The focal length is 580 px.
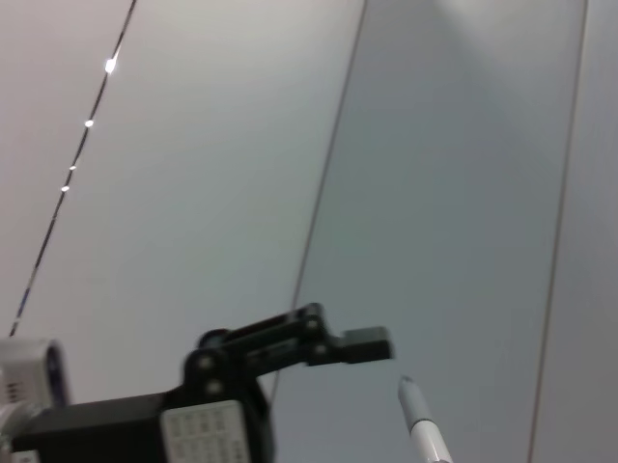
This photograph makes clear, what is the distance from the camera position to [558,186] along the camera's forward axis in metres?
0.603

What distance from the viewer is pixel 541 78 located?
0.671 metres

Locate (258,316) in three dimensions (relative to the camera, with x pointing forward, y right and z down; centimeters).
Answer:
(85.5, -8.4, 12.3)

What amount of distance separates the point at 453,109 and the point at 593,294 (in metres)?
0.324

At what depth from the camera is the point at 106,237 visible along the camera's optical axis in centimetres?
76.3

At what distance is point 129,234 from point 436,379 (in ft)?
1.422

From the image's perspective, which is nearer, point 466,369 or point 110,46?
point 466,369

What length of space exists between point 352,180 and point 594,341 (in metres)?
0.445

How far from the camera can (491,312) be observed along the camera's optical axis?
0.611 metres

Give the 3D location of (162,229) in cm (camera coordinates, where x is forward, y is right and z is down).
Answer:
(80.4, -20.9, -0.6)

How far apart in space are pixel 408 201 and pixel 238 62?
13.95 inches

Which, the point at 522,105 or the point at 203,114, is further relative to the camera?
the point at 203,114

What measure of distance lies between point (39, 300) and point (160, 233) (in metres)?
0.171

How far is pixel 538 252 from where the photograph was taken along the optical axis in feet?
1.951

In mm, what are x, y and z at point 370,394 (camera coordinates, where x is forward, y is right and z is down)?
(700, 65, 193)

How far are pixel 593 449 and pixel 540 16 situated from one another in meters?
0.490

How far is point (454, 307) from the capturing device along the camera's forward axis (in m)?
0.650

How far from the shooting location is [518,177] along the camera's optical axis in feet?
2.123

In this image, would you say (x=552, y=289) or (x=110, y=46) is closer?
(x=552, y=289)

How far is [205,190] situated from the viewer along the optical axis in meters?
0.845

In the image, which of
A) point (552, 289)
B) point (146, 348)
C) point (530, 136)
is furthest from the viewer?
point (146, 348)

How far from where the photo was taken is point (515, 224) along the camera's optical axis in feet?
2.060

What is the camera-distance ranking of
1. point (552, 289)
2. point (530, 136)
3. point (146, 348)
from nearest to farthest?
point (552, 289) < point (530, 136) < point (146, 348)
